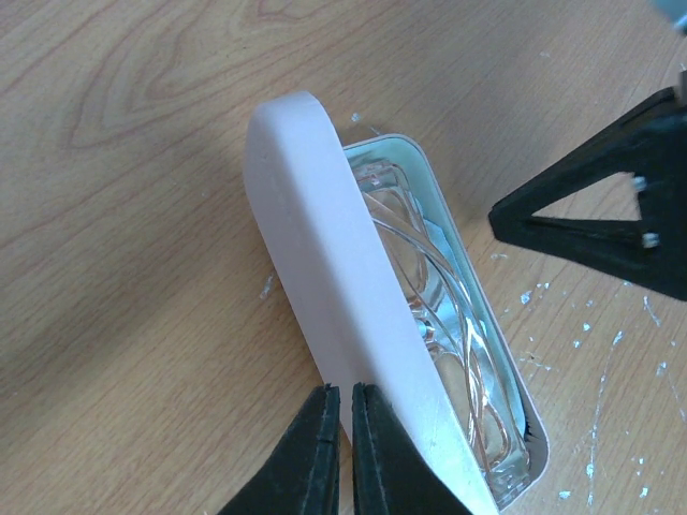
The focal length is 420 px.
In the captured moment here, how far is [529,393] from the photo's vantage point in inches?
8.04

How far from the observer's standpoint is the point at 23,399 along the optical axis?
133mm

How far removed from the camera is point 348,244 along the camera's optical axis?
8.7 cm

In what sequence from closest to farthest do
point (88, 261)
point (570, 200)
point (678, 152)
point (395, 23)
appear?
point (678, 152) < point (88, 261) < point (395, 23) < point (570, 200)

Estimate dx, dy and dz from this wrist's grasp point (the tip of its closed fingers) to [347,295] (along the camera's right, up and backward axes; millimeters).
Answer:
(0, 27, 9)

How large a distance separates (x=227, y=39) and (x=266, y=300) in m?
0.114

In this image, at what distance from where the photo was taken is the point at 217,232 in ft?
0.539

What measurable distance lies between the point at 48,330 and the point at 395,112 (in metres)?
0.171

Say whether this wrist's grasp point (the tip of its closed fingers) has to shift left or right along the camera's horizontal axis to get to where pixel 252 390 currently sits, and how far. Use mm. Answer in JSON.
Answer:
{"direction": "left", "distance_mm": 34}

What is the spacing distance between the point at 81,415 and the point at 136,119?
4.26 inches

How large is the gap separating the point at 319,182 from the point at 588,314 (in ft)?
0.675

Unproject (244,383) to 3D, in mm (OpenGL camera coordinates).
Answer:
(-36, -47, -158)

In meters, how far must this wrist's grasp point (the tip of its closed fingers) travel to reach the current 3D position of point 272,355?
0.074

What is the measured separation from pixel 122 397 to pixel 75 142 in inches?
3.66

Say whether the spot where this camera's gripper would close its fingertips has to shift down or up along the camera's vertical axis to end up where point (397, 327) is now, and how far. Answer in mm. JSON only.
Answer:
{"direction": "up", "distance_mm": 20}

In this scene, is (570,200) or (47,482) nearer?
(47,482)

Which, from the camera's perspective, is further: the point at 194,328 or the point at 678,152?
the point at 194,328

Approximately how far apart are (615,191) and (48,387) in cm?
30.2

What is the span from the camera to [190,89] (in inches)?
6.69

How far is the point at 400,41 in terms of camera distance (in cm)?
21.5

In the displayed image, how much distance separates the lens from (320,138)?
8.8 centimetres

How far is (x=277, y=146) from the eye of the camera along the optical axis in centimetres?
8.7

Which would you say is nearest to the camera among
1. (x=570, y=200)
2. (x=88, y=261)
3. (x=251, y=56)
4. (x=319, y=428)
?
(x=319, y=428)

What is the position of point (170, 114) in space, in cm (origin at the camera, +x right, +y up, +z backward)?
(-6.7, 5.7, -16.5)

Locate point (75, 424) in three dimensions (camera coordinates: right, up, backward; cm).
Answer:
(-8.7, -5.4, -13.7)

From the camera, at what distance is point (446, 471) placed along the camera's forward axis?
90 millimetres

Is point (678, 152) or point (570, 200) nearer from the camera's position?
point (678, 152)
